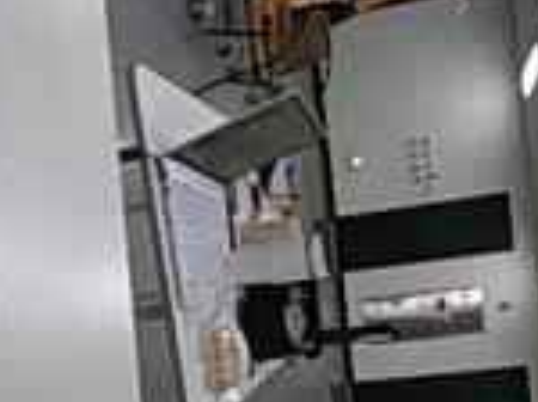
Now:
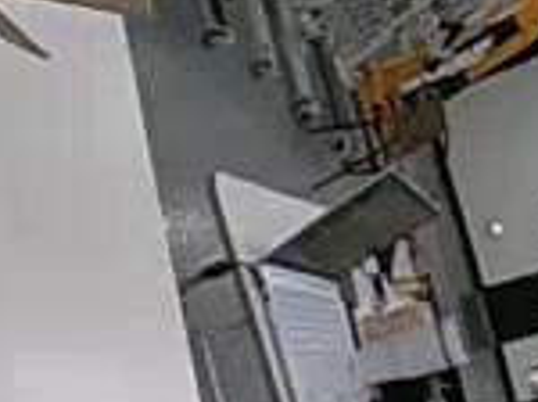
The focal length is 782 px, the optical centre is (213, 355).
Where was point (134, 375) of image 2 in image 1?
[86, 234]
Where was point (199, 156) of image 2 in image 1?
hidden
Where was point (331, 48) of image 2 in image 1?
out of view
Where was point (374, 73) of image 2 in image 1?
out of view
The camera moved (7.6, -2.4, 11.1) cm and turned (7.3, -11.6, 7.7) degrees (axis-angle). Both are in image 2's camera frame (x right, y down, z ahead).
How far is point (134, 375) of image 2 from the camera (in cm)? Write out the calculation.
In image 1: (86, 234)
Lens distortion: small
Without the rotation = (86, 234) rotated by (-7.3, 11.6, -7.7) degrees = (238, 343)
Parallax in x = 238 − 134 = 104 px
Pixels from centre = 238 − 213 = 25 px
Depth = (focal length × move right − pixels from centre × move ahead) ÷ parallax = (782 × 7.6 − 25 × 11.1) ÷ 104 = (5943.2 − 277.5) ÷ 104 = 5665.7 ÷ 104 = 54.5 cm
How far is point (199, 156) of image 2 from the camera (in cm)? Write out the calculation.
In image 1: hidden, so can't triangulate
Depth ≈ 308.4 cm
